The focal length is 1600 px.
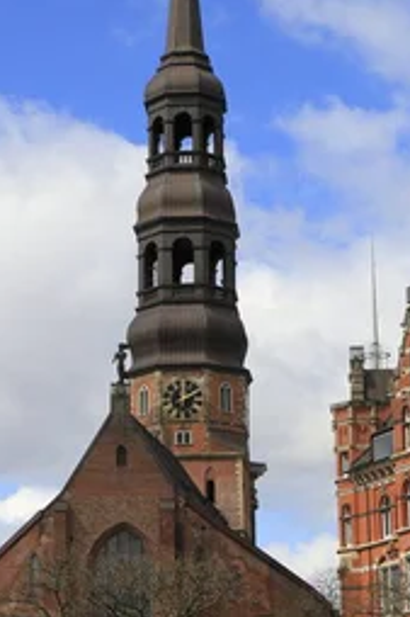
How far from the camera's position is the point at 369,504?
66.1 meters

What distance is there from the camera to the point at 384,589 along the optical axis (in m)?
55.0

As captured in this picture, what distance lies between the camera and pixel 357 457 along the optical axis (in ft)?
226

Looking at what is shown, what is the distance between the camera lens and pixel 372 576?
213ft

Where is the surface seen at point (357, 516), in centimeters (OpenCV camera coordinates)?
(642, 870, 6672)

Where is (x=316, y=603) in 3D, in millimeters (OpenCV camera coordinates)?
(5441, 14387, 77359)

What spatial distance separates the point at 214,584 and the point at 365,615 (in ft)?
51.3

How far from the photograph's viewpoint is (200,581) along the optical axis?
228 ft

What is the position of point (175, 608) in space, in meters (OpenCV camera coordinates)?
(-1.26, 12.70, 67.36)

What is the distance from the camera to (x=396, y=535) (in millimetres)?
63435

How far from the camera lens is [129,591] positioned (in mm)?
71401

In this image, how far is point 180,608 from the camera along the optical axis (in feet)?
218

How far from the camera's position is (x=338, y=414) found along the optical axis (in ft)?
233
